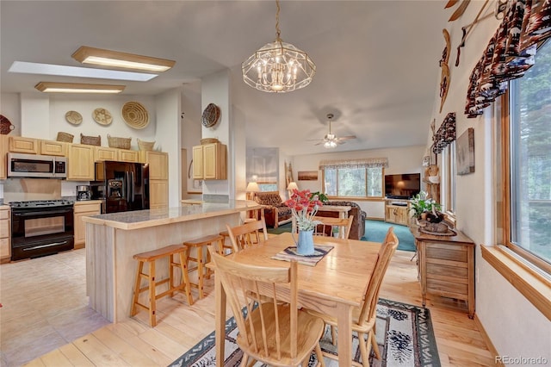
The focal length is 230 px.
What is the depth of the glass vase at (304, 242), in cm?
172.2
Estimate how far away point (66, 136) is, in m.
4.402
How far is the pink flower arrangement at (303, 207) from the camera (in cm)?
170.0
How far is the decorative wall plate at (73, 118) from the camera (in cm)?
460.5
